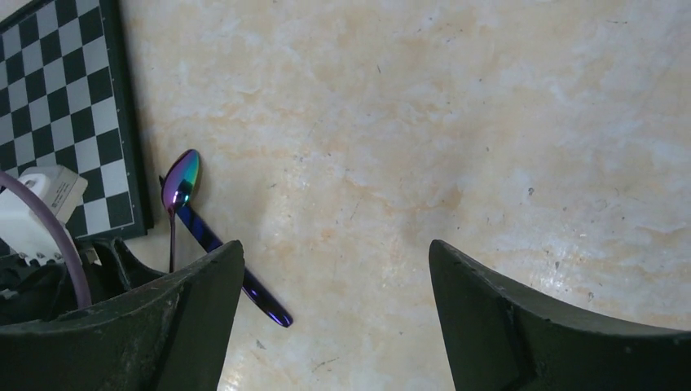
point (532, 362) z distance from camera: 69 millimeters
point (398, 141) depth from viewpoint: 296 millimeters
point (627, 200) camera distance: 240 millimeters
distance from camera to point (110, 173): 386 millimeters
camera-to-point (640, 103) distance: 237 millimeters
point (398, 155) camera distance: 296 millimeters
